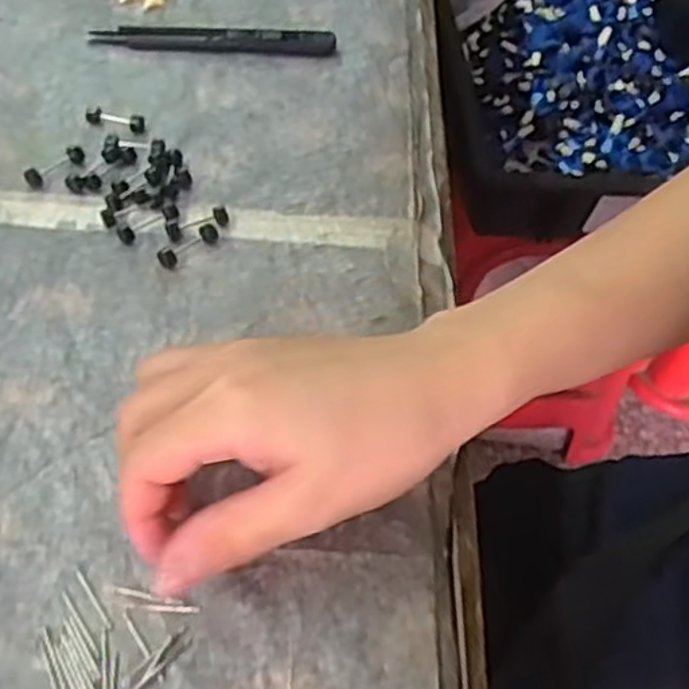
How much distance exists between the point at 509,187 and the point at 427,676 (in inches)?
19.81

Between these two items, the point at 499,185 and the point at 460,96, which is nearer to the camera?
the point at 499,185

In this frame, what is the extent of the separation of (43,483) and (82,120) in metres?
0.20

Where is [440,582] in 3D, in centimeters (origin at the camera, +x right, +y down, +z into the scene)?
(3.4, 8.1, 32.1)

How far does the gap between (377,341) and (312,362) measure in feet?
0.09

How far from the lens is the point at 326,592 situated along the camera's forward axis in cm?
31.3

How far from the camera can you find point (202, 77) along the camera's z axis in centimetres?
46.1

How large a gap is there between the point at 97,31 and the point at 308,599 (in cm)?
33.8

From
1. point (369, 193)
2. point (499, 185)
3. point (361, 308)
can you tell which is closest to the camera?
point (361, 308)

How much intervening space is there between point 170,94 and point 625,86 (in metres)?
0.57

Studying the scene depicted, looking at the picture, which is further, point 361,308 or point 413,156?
point 413,156

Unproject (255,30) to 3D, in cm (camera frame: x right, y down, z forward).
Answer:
(-5.1, -17.9, 47.9)

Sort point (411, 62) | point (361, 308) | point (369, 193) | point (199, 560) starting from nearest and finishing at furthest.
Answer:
point (199, 560) → point (361, 308) → point (369, 193) → point (411, 62)

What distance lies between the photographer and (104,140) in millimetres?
422

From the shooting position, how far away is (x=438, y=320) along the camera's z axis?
313mm

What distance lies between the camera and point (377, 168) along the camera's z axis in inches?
17.12

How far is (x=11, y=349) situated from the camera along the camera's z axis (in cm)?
35.4

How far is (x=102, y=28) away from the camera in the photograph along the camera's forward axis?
48.1cm

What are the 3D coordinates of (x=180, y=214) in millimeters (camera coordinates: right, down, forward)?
(-76, -61, 401)

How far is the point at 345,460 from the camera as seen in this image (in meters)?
0.27

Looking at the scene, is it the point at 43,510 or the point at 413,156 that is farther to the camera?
the point at 413,156

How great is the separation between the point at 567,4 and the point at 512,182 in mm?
365

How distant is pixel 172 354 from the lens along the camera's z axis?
31.1cm
